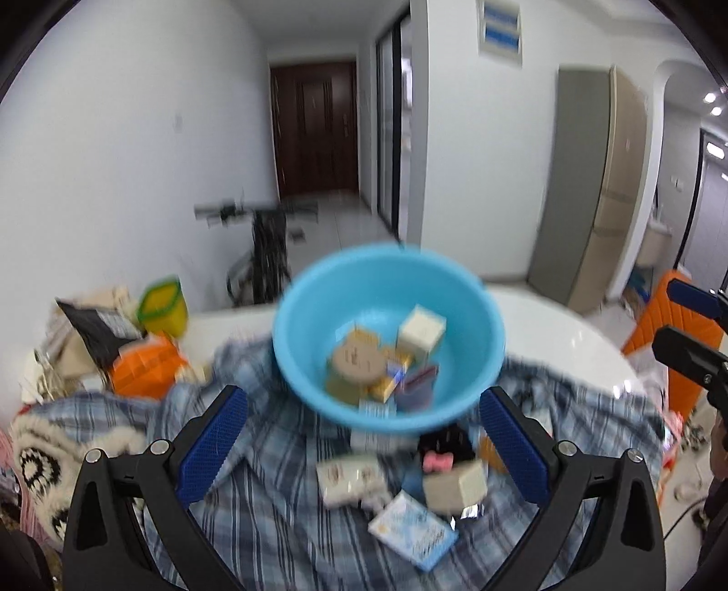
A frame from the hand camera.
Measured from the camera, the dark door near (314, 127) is three hundred thirty-eight centimetres away.
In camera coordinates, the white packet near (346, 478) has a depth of twenty-eight centimetres.
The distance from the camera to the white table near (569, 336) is fifty-two centimetres.
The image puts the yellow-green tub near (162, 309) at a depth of forty-six centimetres.
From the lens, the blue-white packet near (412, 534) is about twenty-three centimetres away.
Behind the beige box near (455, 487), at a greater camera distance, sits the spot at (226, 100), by one hundred twenty-two centimetres.
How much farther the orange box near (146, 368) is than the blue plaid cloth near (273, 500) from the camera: nine centimetres.
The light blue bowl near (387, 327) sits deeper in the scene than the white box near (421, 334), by eight centimetres.
